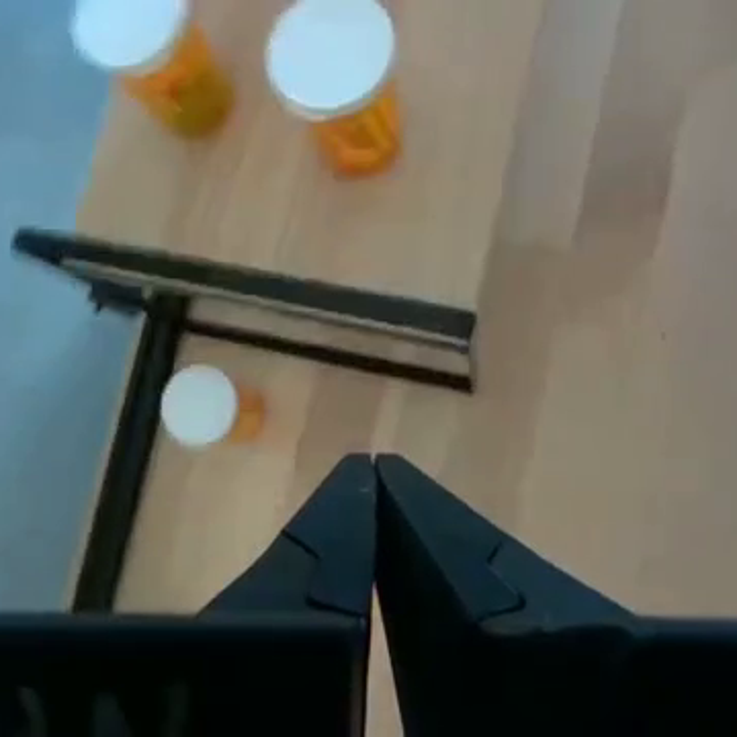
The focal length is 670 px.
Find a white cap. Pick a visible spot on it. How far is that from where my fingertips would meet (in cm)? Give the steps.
Where the fingertips would meet: at (371, 492), depth: about 11.0 cm
White cap: at (330, 54), depth: about 23.8 cm
Forward = object depth - fingertip depth = 23.8 - 11.0 = 12.8 cm
Right of the fingertips: about -0.3 cm
Down from the fingertips: about -13.5 cm
Distance = sqrt(forward^2 + right^2 + down^2) = sqrt(12.8^2 + (-0.3)^2 + (-13.5)^2) = 18.6 cm
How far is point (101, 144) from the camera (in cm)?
32.8
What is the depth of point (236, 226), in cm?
30.6
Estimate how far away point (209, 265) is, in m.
0.275
